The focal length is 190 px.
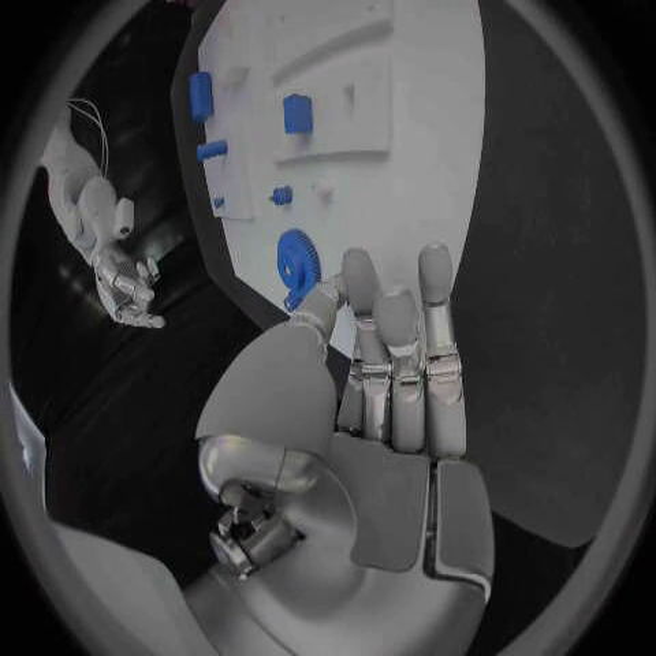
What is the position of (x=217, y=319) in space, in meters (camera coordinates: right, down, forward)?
(-0.596, -0.040, 0.873)

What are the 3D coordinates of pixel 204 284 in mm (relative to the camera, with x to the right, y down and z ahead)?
(-861, -237, 1077)

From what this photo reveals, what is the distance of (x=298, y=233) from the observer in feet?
0.571

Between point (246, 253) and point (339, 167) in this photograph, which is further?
point (246, 253)

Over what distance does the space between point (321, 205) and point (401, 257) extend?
77mm

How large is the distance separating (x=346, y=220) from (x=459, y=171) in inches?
3.46

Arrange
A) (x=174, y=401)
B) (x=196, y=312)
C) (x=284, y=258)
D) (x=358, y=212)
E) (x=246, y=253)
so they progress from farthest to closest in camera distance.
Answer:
1. (x=196, y=312)
2. (x=174, y=401)
3. (x=246, y=253)
4. (x=284, y=258)
5. (x=358, y=212)

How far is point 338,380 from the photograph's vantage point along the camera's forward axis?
0.273m

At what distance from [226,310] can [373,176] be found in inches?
39.44

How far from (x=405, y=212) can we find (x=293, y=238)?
0.110 meters

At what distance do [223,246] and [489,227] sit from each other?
48.0 centimetres

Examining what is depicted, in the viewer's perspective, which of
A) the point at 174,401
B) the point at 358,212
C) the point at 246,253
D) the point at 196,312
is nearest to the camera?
the point at 358,212

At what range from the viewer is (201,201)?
0.382 meters

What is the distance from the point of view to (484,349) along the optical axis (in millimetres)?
113

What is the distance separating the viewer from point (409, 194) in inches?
3.90

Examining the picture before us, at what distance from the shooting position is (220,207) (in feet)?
0.790

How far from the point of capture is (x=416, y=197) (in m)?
0.097

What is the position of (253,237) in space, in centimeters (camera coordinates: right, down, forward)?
(-11.4, -10.8, 24.7)

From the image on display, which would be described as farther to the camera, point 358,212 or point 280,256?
point 280,256

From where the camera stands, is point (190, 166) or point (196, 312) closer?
point (190, 166)

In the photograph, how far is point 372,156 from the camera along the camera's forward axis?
10.1 centimetres

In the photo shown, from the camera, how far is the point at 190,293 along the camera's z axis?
1.025 m

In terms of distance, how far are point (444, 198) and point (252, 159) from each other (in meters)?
0.205
